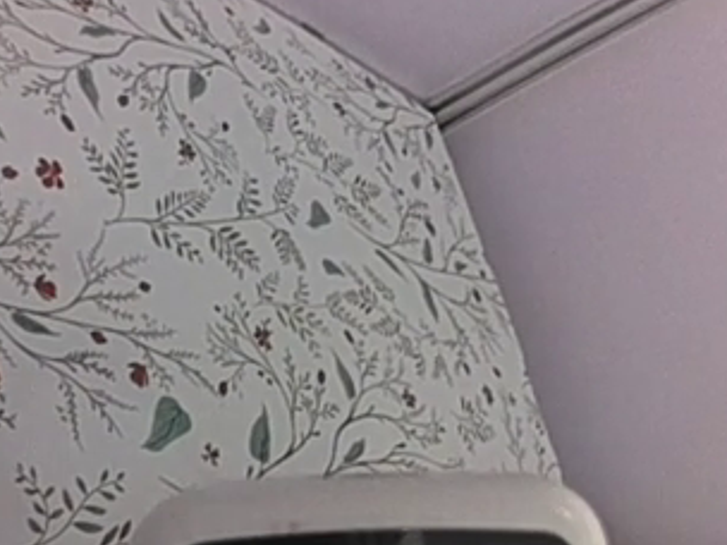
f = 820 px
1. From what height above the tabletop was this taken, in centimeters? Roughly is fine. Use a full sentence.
The lens's height over the tabletop is 25cm.
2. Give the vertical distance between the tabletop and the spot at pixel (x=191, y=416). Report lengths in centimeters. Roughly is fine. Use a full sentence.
Relative to the tabletop, the height of the spot at pixel (x=191, y=416) is 0cm.
